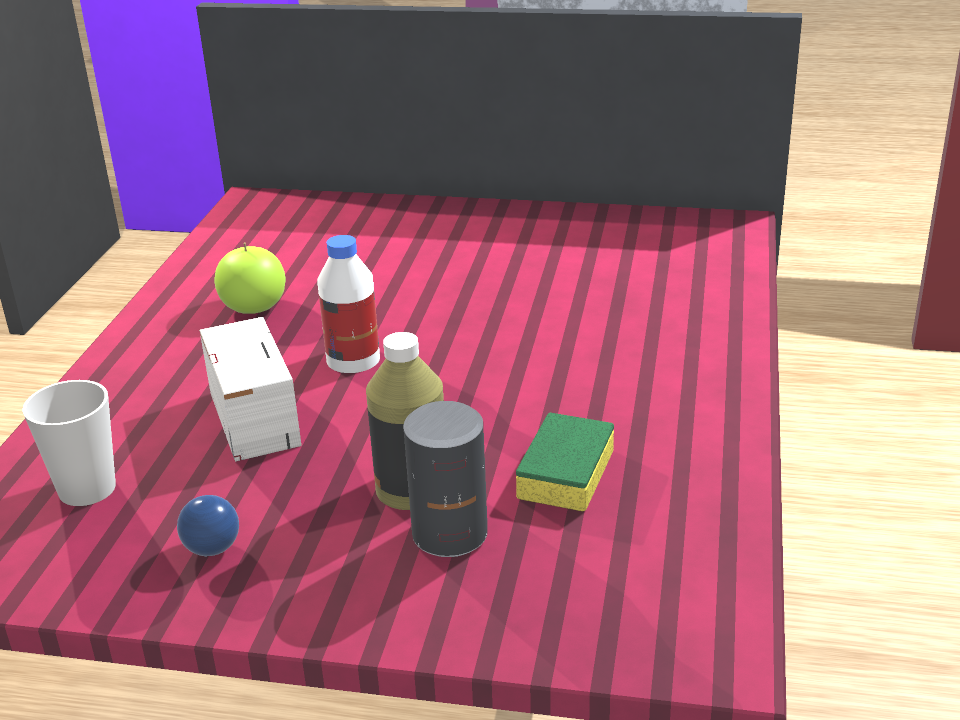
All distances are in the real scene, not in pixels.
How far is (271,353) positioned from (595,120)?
0.616 m

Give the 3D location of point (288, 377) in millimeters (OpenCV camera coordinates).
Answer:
(-181, 17, 1177)

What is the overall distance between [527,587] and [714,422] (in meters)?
0.301

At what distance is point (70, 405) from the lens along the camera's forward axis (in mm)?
1155

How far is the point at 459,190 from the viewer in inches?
67.21

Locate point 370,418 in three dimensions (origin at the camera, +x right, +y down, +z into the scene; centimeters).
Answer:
(-9.6, 5.1, 109.4)

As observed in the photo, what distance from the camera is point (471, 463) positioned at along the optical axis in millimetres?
1020

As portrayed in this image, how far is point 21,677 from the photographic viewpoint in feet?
6.005

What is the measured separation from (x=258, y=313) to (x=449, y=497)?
20.05 inches

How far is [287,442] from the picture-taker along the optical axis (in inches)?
47.50

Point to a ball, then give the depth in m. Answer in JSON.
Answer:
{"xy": [208, 525], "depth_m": 1.047}

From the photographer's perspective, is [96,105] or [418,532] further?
[96,105]

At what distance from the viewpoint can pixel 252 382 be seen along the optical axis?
46.12 inches

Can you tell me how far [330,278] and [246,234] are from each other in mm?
394

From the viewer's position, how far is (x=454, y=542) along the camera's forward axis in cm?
105.2

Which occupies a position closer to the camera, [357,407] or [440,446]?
[440,446]

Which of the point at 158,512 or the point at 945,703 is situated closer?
the point at 158,512

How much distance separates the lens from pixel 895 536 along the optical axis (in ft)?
6.666

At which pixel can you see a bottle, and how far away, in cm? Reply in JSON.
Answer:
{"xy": [348, 308], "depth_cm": 128.7}
